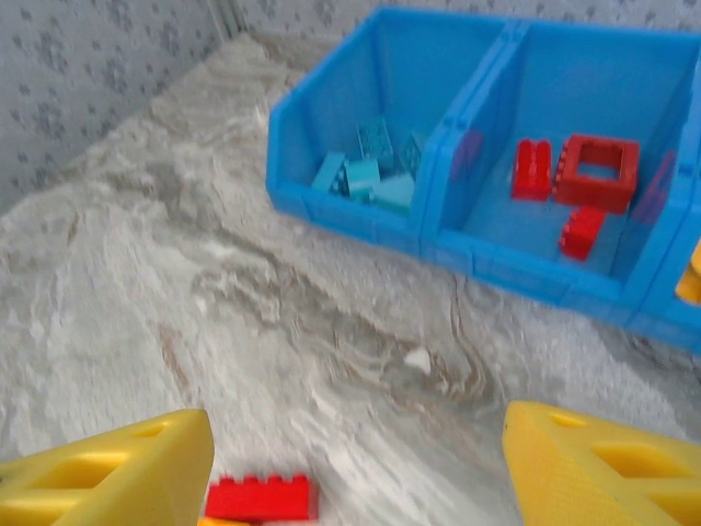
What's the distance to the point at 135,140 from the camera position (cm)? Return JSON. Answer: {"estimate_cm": 56.8}
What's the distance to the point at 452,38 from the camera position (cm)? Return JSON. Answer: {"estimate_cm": 42.8}
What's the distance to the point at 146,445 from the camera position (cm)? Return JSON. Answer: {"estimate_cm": 7.3}
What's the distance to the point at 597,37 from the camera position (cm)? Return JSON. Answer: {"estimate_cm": 36.5}
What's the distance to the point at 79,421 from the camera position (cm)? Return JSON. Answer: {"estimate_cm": 33.5}
